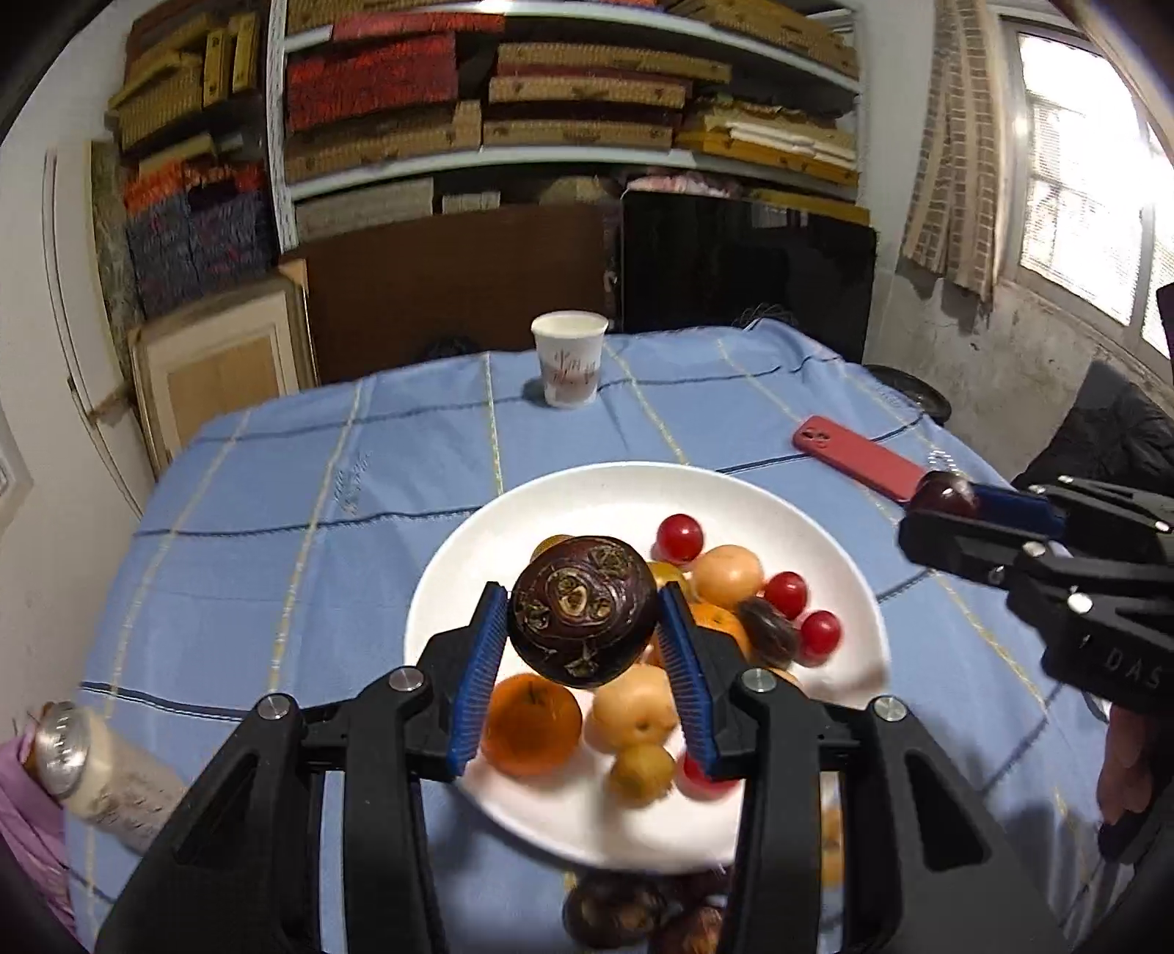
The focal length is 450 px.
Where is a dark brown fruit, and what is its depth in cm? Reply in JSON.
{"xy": [585, 601], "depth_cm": 10.9}
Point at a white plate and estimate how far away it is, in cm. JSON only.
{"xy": [564, 813], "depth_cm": 15.5}
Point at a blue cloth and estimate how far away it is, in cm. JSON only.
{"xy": [279, 555], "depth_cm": 28.6}
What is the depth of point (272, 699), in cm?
6.4
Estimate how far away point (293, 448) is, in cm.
39.9
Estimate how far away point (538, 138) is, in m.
0.929
